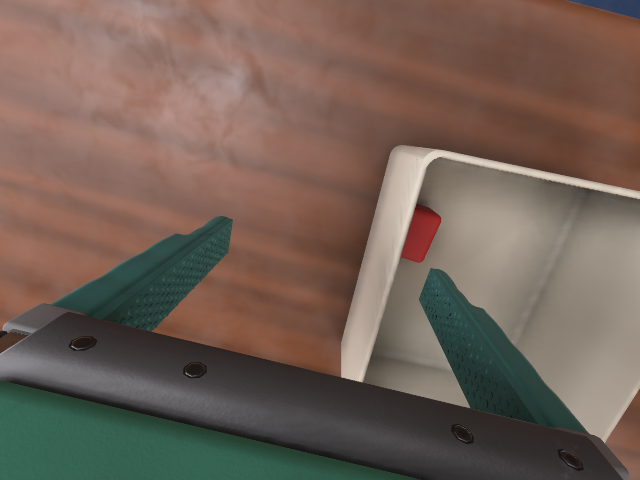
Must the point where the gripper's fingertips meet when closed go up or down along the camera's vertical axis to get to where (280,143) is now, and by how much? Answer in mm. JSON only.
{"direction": "up", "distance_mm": 101}

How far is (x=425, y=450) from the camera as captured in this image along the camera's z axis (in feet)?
0.205

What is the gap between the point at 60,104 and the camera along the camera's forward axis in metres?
0.293

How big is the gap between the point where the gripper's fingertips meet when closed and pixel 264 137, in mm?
146

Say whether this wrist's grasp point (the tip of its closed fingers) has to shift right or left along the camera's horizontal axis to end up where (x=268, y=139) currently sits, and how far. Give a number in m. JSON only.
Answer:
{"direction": "left", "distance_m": 0.052}

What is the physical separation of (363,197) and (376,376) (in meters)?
0.175

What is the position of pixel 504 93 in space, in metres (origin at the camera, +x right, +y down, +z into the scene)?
(0.155, -0.123, 0.268)

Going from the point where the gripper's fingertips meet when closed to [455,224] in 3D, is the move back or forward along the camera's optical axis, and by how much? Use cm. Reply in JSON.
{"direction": "forward", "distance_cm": 9.3}

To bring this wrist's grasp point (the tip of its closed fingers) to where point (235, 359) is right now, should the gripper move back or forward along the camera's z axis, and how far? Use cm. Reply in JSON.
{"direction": "back", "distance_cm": 13.5}

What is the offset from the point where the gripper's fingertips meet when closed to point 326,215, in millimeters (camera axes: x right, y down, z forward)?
(1, -37, 102)

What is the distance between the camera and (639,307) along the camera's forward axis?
21.7 centimetres

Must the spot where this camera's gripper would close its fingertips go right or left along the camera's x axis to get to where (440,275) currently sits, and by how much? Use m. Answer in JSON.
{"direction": "right", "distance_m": 0.068}

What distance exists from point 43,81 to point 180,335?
277mm

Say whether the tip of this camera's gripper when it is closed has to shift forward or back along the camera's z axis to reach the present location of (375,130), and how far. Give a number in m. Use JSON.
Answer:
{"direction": "forward", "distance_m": 0.076}

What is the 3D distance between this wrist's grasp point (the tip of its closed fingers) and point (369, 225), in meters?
0.114

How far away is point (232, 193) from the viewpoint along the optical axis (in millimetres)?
309

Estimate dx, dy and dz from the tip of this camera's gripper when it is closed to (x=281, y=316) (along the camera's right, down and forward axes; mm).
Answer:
(-47, 70, 139)

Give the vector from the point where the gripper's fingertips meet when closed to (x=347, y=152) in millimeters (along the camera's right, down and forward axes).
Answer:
(20, -92, 83)

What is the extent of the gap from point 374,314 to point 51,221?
0.340m

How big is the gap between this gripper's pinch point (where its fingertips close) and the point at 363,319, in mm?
69
